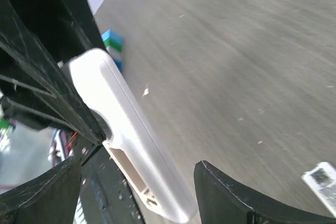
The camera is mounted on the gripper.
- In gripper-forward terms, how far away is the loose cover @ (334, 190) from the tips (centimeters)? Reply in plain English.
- The axial distance from the jaws to the loose cover @ (334, 190) is 1.6 centimeters.
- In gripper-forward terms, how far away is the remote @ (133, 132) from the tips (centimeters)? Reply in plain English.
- The axial distance from the jaws to the remote @ (133, 132) is 1.2 centimeters.
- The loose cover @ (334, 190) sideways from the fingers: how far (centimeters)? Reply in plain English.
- The sideways correction needed to align the end effector with the loose cover @ (334, 190) is 16.0 centimeters to the right.
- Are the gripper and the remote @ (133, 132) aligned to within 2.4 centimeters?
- Yes.
